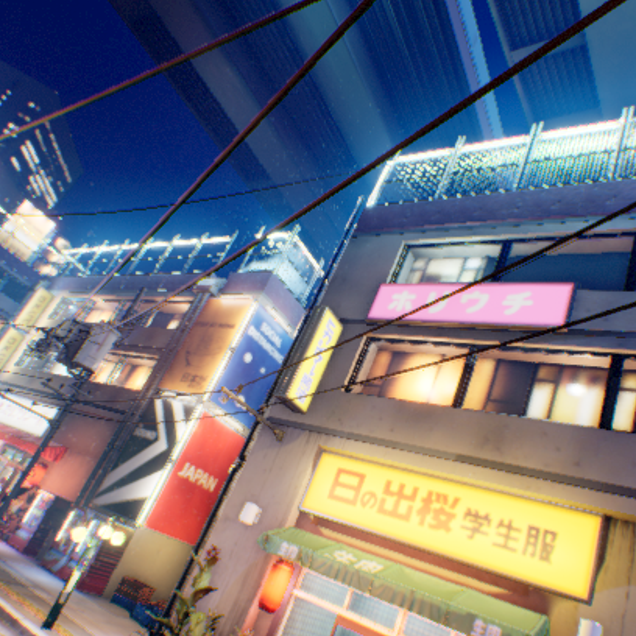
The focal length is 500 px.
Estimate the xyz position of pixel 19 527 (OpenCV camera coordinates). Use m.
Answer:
(-10.46, 7.44, 17.29)

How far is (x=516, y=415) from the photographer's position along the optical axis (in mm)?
9713

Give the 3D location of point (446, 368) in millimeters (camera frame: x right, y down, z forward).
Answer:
(2953, 1207, 11213)

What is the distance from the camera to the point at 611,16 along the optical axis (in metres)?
18.0

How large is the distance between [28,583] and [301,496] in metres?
8.10

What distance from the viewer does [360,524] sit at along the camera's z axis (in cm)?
938

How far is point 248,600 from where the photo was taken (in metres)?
9.42

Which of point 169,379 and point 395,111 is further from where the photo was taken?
point 395,111

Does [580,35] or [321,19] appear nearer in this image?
[580,35]

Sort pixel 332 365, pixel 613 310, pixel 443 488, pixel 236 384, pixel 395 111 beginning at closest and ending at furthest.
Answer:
pixel 613 310
pixel 443 488
pixel 332 365
pixel 236 384
pixel 395 111

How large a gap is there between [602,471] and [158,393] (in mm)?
15970

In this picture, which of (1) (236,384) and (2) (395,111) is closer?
(1) (236,384)

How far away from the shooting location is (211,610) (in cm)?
970

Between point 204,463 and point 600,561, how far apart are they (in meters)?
13.6

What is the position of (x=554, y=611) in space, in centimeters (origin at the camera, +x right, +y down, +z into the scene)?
(367, 457, 711)

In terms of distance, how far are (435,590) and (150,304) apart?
2062 centimetres

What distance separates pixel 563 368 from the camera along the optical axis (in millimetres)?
9831

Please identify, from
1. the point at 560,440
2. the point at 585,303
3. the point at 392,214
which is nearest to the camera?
the point at 560,440

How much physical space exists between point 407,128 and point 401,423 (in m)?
22.5

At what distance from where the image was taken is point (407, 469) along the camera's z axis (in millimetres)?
9607

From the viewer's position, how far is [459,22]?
23.9 m

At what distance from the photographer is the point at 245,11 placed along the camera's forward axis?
2714cm

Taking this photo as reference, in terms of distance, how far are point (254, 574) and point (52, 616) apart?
414 centimetres
